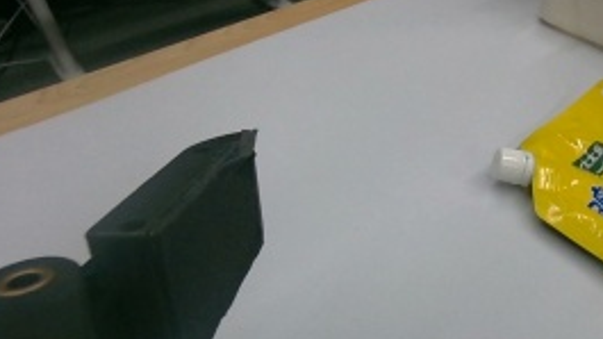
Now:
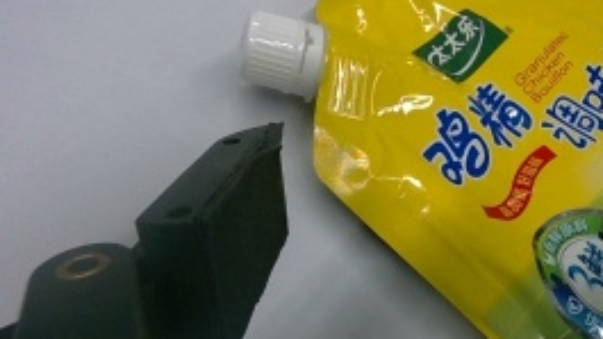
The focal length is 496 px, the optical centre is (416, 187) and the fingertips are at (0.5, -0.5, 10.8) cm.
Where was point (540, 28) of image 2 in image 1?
out of view
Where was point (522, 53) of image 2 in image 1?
out of view
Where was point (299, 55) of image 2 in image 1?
[523, 165]
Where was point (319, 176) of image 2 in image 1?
[538, 214]
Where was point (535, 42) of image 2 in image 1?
out of view
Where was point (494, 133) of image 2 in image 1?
out of view
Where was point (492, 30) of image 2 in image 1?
out of view
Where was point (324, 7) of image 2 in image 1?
[525, 146]
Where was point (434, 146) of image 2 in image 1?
[592, 202]
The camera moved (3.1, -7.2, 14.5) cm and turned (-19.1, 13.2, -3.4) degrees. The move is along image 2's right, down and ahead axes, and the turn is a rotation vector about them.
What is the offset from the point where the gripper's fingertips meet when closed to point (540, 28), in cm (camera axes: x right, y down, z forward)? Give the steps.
Same point in image 1: out of view, so can't triangulate
Depth by eye ≈ 17.8 cm
Right of the camera = (x − centre x) × depth ÷ focal length = (540 − 416) × 17.8 ÷ 496 = 4.5 cm
Down from the camera = (y − centre y) × depth ÷ focal length = (28 − 187) × 17.8 ÷ 496 = -5.7 cm
Offset = (right, down, depth) − fingertips = (4.5, -5.7, 17.8) − (0.5, -0.5, 10.8) = (4.0, -5.2, 7.0) cm
If I closed now, would that point be between the fingertips? no
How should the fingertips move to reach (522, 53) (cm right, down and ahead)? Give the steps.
Same point in image 1: out of view, so can't triangulate
Depth by eye ≈ 17.2 cm
Right of the camera = (x − centre x) × depth ÷ focal length = (522 − 416) × 17.2 ÷ 496 = 3.7 cm
Down from the camera = (y − centre y) × depth ÷ focal length = (53 − 187) × 17.2 ÷ 496 = -4.6 cm
Offset = (right, down, depth) − fingertips = (3.7, -4.6, 17.2) − (0.5, -0.5, 10.8) = (3.2, -4.1, 6.4) cm
If I closed now, would that point be between the fingertips? no
